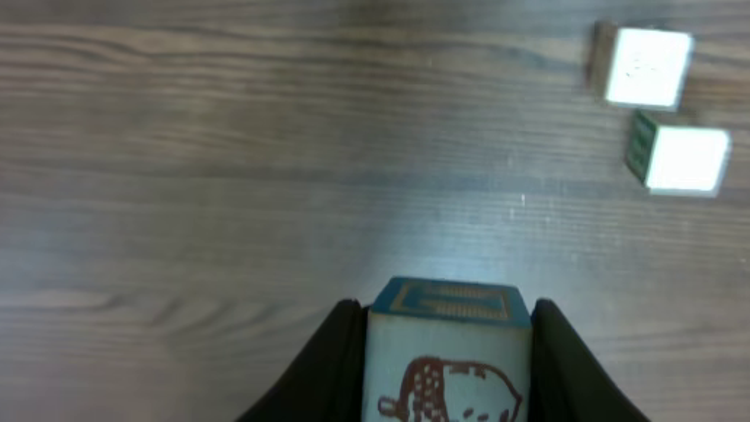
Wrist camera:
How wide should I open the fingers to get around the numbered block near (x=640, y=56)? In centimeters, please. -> roughly 3.9 centimeters
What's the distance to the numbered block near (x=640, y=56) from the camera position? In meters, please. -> roughly 0.193 meters
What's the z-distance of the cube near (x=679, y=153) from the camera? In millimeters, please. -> roughly 208 millimeters
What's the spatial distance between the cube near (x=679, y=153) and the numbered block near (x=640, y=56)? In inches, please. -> roughly 1.9 inches
